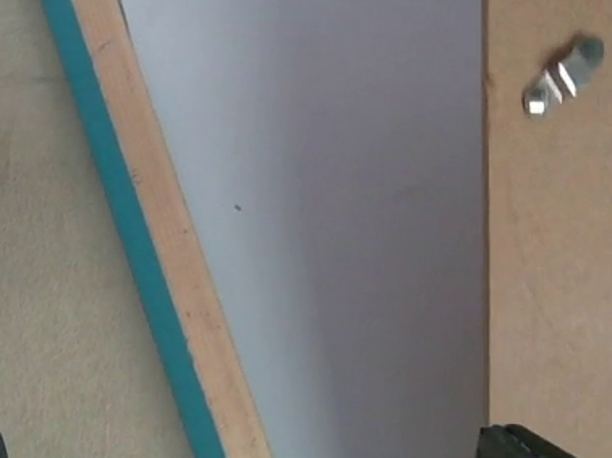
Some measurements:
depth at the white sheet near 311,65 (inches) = 9.5
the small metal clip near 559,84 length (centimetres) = 2.4
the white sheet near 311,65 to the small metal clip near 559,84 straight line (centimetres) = 10.9
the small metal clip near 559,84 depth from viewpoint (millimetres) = 149
